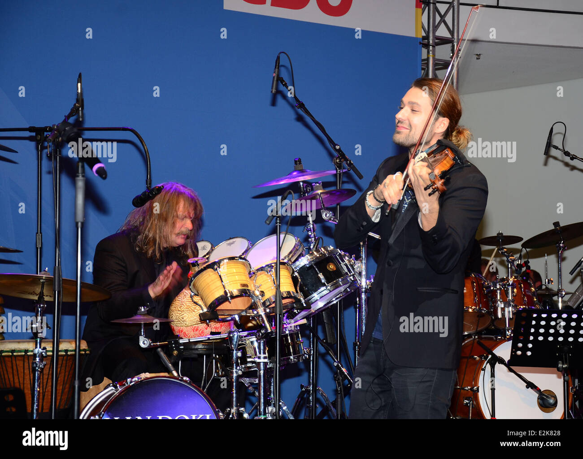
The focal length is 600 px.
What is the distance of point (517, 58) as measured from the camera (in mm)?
7648

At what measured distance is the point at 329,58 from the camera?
5.54 metres

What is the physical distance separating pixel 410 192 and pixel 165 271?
169cm

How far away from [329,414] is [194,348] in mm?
2080

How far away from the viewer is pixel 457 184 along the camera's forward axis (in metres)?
2.49

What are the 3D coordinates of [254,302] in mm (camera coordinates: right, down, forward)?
(-207, 414, 3410)

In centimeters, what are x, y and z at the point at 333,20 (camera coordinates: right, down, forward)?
(39, -192, 555)

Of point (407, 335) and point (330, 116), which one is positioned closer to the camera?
point (407, 335)

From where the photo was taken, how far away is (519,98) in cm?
873

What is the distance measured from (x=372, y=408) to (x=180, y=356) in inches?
57.3

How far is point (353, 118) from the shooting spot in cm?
562

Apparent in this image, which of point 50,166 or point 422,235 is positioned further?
point 50,166

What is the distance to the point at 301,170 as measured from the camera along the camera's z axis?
419 cm

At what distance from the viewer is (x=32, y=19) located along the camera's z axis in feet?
14.9

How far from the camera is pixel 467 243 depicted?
8.02 ft

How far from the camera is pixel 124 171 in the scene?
4.78 metres

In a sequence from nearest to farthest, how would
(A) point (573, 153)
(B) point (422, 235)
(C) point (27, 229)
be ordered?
(B) point (422, 235) < (C) point (27, 229) < (A) point (573, 153)

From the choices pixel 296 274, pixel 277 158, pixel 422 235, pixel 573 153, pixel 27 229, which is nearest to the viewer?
pixel 422 235

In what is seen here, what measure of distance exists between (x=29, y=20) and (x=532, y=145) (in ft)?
22.2

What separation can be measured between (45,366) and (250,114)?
8.86ft

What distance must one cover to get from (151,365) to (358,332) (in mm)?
1566

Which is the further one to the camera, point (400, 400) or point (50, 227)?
point (50, 227)

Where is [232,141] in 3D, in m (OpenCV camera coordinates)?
(-0.50, -0.75, 5.16)
